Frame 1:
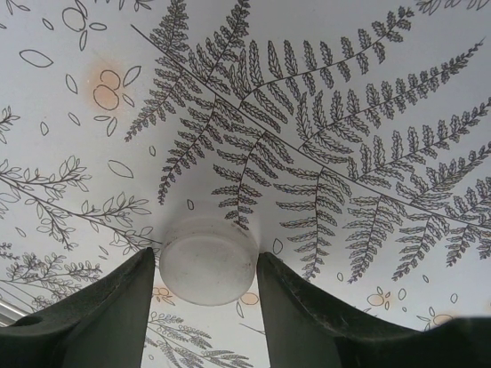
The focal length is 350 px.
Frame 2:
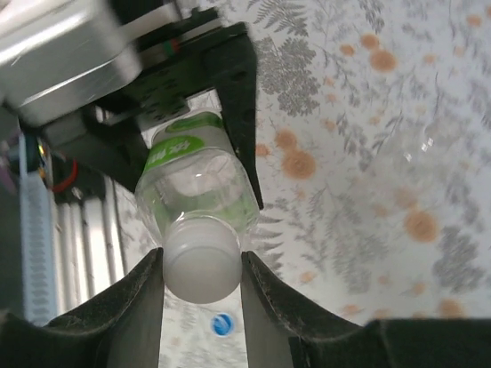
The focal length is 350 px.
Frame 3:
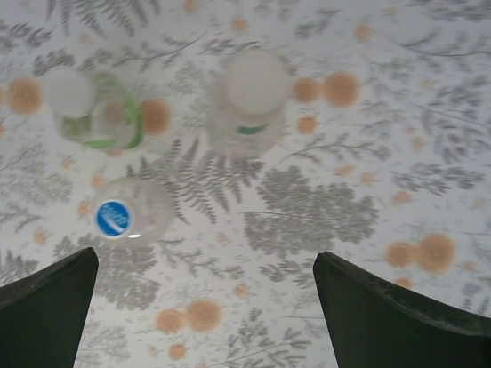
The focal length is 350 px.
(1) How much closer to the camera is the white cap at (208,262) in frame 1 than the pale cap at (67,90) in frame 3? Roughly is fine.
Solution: 104 millimetres
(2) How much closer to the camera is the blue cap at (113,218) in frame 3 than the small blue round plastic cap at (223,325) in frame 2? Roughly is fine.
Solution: 169 millimetres
